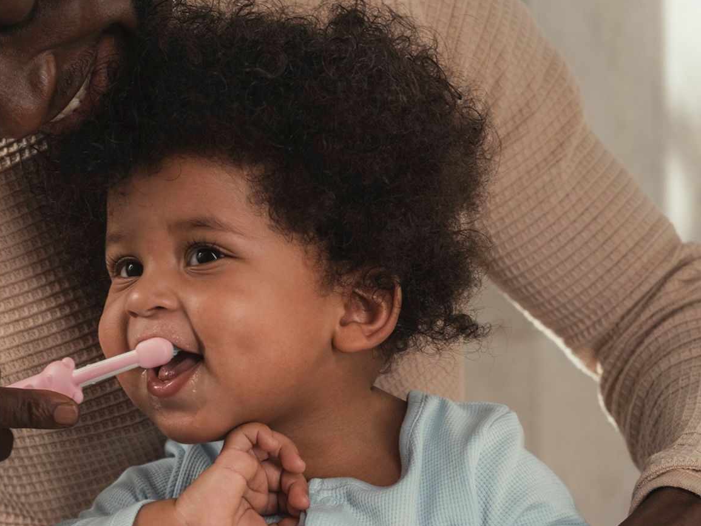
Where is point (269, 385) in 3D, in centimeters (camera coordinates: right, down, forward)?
(-5, 8, 92)

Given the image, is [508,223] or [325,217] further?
[508,223]

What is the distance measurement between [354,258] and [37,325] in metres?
0.23

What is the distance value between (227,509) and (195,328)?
0.11 m

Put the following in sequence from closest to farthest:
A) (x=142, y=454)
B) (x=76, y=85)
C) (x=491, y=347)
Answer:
(x=76, y=85) < (x=142, y=454) < (x=491, y=347)

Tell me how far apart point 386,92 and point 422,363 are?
254 millimetres

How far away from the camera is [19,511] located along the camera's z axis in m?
1.08

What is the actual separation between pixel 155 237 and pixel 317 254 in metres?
0.11

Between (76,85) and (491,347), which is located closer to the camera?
(76,85)

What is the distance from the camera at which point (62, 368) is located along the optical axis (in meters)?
0.84

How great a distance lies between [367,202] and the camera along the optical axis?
3.17ft

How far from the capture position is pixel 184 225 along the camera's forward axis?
0.91 m

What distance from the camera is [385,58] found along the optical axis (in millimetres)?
977

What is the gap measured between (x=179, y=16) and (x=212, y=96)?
0.07 metres

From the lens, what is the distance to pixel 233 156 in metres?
0.92

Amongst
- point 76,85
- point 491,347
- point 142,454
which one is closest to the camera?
point 76,85

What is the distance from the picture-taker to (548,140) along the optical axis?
3.69 ft

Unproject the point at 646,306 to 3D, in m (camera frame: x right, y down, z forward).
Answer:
(0.22, 0.03, 1.10)

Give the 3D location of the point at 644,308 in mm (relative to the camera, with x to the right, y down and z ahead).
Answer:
(219, 34, 1100)

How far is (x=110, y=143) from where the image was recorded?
36.3 inches

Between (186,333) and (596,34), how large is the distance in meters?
1.24

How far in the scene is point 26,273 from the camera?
1.02 m
